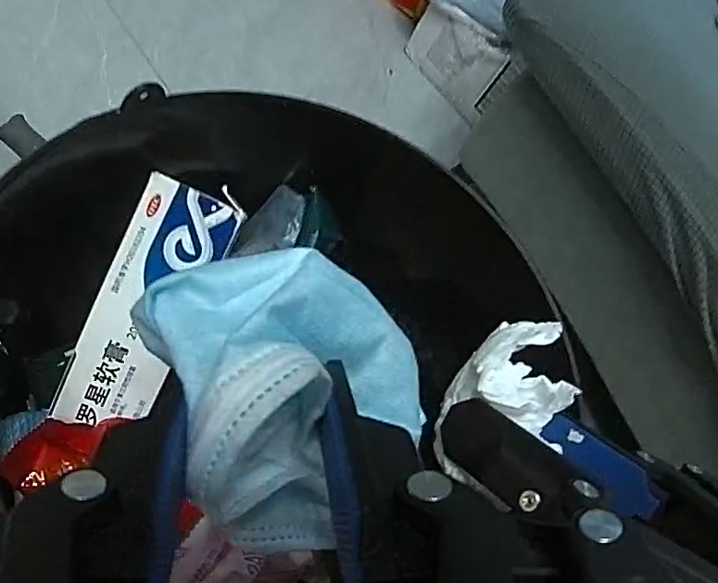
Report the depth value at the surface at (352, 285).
5.2 inches.
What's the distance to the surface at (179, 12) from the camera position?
30.5 inches.
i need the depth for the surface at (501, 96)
25.0 inches.
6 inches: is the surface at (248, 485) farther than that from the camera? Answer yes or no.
No.
